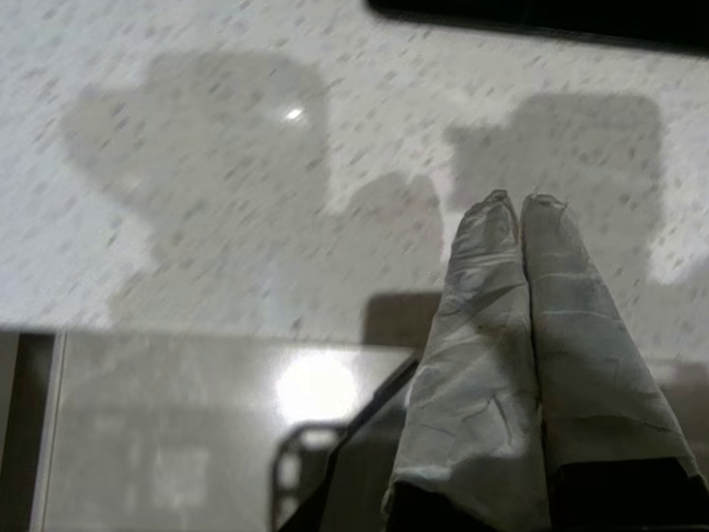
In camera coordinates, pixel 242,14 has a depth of 201 millimeters.
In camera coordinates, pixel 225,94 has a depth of 198 millimeters.
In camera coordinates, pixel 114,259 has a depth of 195 millimeters.
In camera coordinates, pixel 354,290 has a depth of 191 millimeters.
